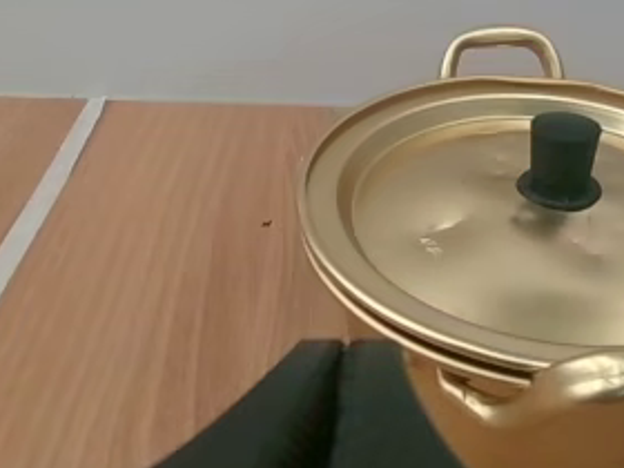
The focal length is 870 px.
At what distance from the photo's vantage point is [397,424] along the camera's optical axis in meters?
0.10

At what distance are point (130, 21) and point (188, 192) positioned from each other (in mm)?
112

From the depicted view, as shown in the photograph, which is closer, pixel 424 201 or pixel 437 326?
pixel 437 326

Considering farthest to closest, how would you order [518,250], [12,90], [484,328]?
[12,90] > [518,250] > [484,328]

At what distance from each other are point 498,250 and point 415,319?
0.04m

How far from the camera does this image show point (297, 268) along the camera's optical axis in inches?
14.59

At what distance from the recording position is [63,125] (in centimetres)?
47.6

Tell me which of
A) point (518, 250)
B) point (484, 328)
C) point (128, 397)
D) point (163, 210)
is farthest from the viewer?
point (163, 210)

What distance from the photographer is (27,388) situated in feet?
1.05

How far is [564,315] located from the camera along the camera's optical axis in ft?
0.77

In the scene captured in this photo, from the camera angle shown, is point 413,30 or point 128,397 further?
point 413,30

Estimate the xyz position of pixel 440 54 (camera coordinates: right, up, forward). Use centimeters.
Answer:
(7.0, 9.8, 46.5)

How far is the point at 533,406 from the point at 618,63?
12.27 inches

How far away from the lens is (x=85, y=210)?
16.13 inches

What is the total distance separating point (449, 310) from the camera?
0.790 ft

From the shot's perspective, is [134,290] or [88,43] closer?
[134,290]

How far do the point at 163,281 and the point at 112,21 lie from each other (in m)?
0.17

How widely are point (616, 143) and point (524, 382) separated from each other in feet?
0.45

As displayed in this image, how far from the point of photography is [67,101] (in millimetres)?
498

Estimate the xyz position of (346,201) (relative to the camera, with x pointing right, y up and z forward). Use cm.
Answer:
(1.2, 1.1, 28.6)

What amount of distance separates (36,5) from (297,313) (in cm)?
23.7

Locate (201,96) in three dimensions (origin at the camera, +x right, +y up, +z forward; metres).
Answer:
(-0.060, 0.077, 0.493)

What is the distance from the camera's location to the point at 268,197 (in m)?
0.41
